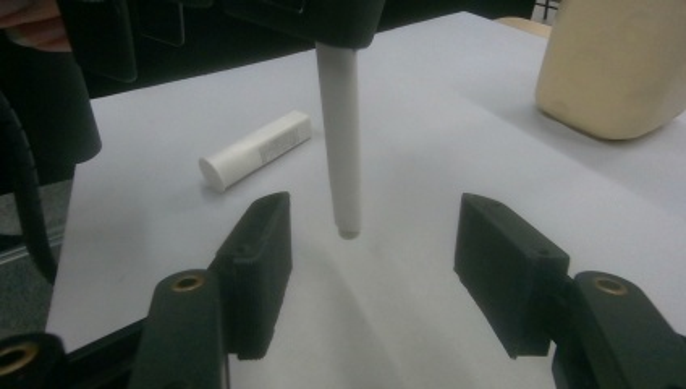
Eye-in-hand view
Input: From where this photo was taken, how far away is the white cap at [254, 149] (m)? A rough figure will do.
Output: 0.25 metres
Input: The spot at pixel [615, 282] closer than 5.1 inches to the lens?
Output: Yes
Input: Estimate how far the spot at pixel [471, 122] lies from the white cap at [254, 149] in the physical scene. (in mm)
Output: 174 millimetres
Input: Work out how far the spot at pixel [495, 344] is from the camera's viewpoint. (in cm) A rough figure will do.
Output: 15 centimetres
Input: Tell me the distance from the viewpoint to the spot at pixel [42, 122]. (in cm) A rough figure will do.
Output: 15 centimetres
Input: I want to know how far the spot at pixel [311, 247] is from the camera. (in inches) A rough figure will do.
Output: 8 inches
